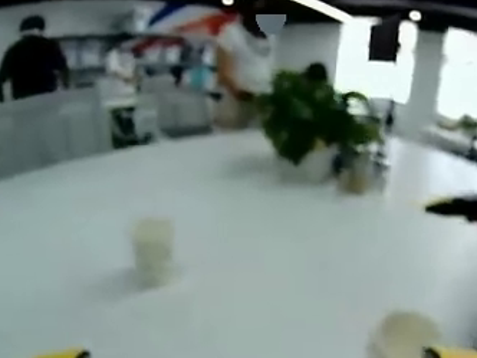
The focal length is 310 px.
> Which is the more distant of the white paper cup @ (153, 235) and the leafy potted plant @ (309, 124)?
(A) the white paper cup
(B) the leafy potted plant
B
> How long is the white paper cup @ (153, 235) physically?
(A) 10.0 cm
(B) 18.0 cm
A
